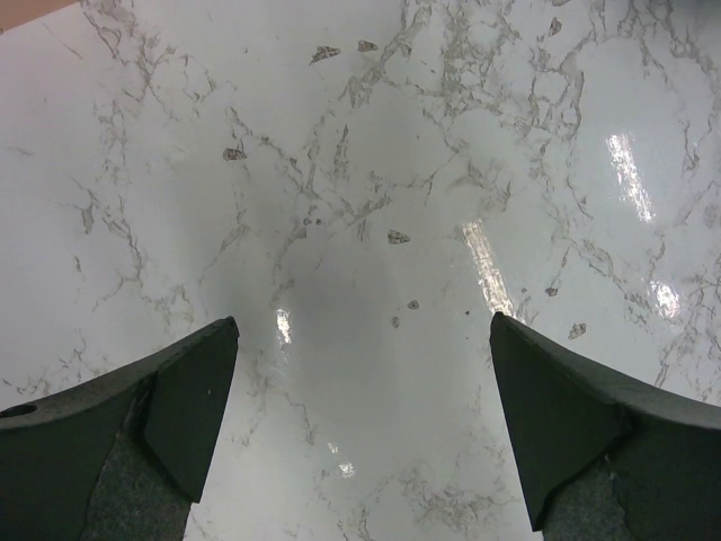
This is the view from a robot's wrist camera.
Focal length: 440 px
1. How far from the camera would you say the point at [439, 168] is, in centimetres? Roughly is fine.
about 21 cm
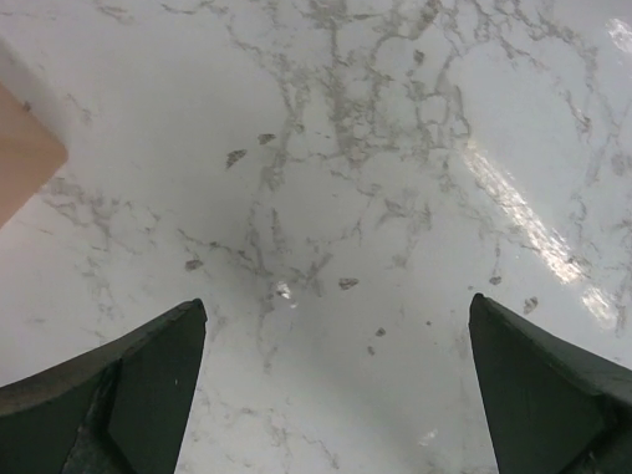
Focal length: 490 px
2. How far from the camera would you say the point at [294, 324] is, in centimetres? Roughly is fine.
about 27 cm
